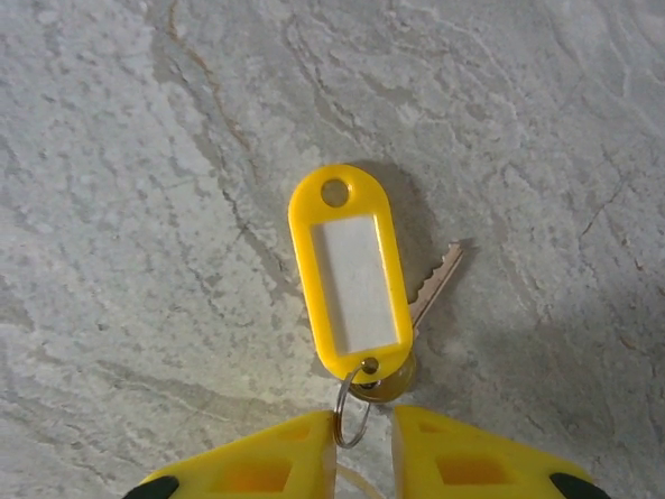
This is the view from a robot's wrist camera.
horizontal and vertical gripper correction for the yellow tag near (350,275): left: 0 centimeters, then up: 3 centimeters
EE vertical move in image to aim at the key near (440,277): up
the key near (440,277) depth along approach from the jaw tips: 2 centimeters
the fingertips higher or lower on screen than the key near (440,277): lower
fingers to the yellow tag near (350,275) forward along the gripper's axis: 2 centimeters
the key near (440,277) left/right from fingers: right: 2 centimeters
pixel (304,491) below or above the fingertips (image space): below
